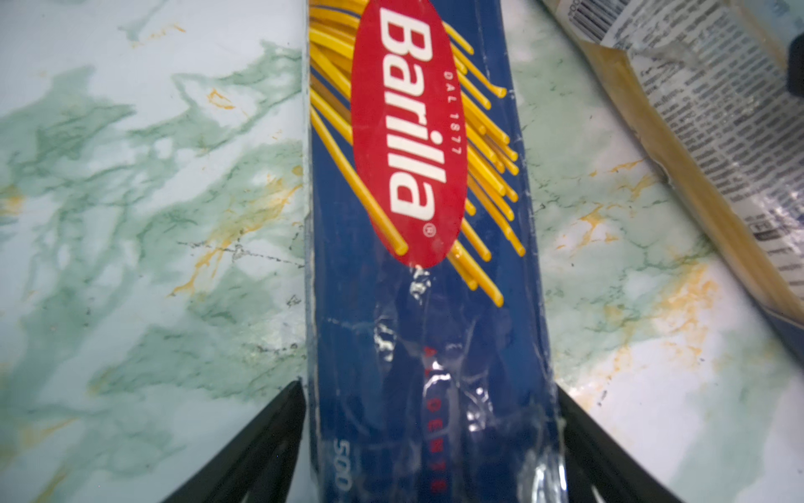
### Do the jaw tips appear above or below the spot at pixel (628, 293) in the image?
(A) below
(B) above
A

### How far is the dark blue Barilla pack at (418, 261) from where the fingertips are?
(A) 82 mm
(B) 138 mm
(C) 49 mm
C

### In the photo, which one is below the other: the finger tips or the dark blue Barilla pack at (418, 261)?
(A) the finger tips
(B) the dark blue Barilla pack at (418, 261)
A

